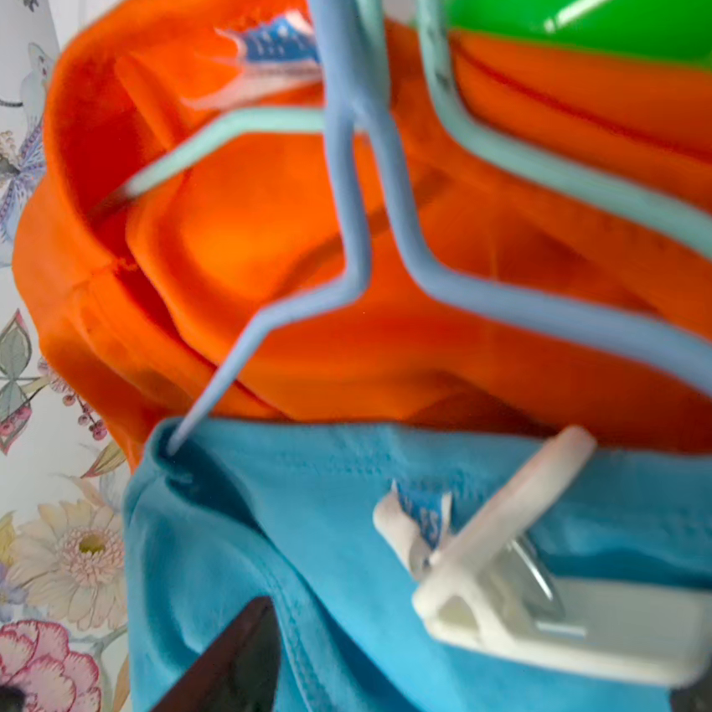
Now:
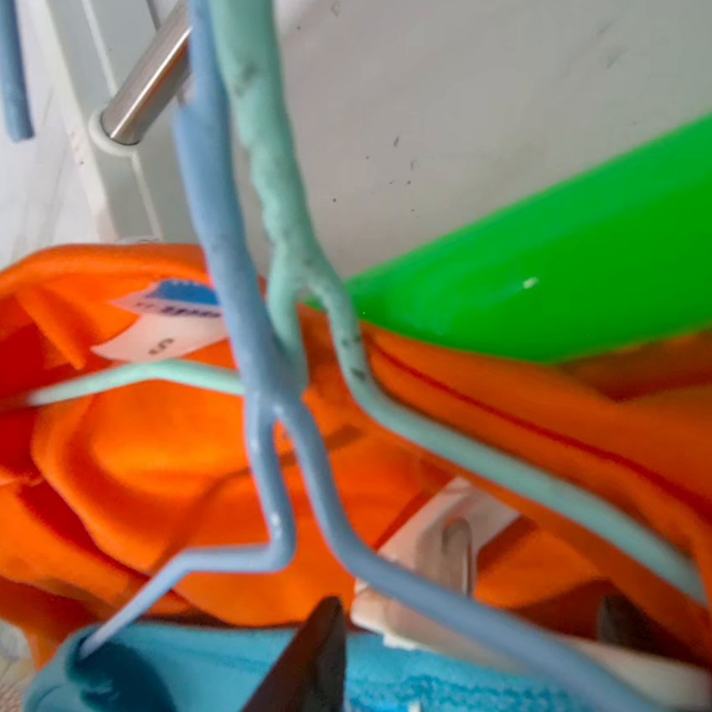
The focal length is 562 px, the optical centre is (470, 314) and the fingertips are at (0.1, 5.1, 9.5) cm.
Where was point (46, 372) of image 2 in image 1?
[141, 161]
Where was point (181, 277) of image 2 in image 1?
[266, 12]
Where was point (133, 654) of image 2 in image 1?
[213, 460]
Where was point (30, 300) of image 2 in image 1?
[127, 72]
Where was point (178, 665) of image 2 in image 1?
[252, 468]
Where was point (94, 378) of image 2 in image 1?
[184, 147]
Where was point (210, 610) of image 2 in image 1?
[280, 407]
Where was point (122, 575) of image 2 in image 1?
[206, 368]
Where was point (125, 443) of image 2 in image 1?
[211, 228]
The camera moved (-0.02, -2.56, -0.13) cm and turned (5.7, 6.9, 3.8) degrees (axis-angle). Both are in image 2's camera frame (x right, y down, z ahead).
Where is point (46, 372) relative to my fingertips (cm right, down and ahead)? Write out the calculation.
In image 1: (141, 161)
Lens distortion: small, but non-square pixels can throw off triangulation
Depth ~ 11.2 cm
Right of the camera = (x - centre x) * depth / focal length = (46 - 470) * 11.2 / 562 = -8.4 cm
Down from the camera = (y - centre y) * depth / focal length = (372 - 314) * 11.2 / 562 = 1.2 cm
Offset = (right, down, depth) - fingertips = (-8.4, 1.2, 11.2) - (0.1, 5.1, 9.5) = (-8.5, -3.9, 1.7) cm
If I closed now, would that point be between the fingertips? no
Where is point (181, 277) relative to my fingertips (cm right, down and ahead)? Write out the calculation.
In image 1: (266, 12)
Lens distortion: small, but non-square pixels can throw off triangulation
Depth ~ 8.7 cm
Right of the camera = (x - centre x) * depth / focal length = (181 - 470) * 8.7 / 562 = -4.5 cm
Down from the camera = (y - centre y) * depth / focal length = (277 - 314) * 8.7 / 562 = -0.6 cm
Offset = (right, down, depth) - fingertips = (-4.5, -0.6, 8.7) - (0.1, 5.1, 9.5) = (-4.6, -5.7, -0.8) cm
If I closed now, would that point be between the fingertips? no
